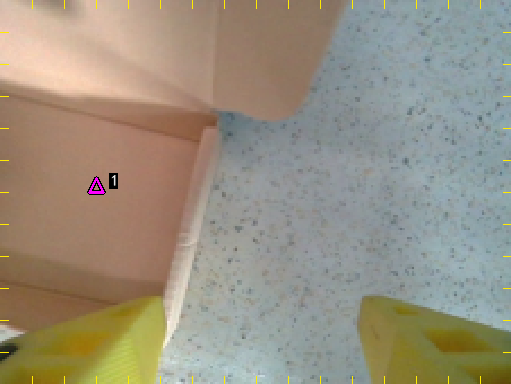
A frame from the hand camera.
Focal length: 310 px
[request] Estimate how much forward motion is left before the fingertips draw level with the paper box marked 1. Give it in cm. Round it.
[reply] 9
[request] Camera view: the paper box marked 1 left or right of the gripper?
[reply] left
